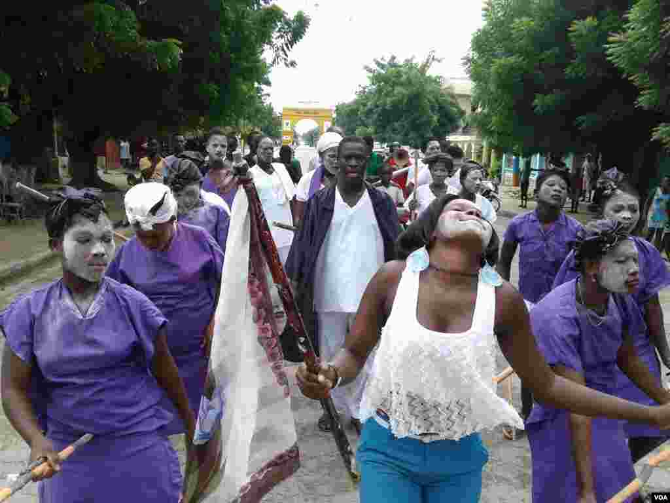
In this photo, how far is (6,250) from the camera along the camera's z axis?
505 inches

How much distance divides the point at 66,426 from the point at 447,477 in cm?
139

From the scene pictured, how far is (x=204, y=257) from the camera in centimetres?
397

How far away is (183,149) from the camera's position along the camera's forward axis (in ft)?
49.8

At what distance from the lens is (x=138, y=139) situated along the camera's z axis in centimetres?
2908

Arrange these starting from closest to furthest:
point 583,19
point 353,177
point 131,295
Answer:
point 131,295 < point 353,177 < point 583,19

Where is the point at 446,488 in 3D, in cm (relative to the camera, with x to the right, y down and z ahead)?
(39, 83, 267)

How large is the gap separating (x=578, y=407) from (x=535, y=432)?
0.58m

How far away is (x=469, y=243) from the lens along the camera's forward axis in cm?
270

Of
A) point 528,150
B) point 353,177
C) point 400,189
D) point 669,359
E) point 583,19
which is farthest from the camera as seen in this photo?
point 528,150

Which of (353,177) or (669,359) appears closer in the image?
(669,359)

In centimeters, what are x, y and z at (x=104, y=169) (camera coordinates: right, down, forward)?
(-1219, -434, 4038)

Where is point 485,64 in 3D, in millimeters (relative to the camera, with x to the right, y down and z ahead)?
(4786, -5954, 24359)

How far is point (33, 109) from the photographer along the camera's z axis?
1930 centimetres

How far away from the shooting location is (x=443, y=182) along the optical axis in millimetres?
8188

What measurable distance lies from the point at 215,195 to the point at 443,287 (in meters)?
3.30

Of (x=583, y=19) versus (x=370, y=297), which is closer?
(x=370, y=297)

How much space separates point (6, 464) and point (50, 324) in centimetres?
270

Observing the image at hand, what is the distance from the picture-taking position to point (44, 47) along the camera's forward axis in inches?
505

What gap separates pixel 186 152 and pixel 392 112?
41507mm

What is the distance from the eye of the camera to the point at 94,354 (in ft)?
8.97

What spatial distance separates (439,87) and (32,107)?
35451mm
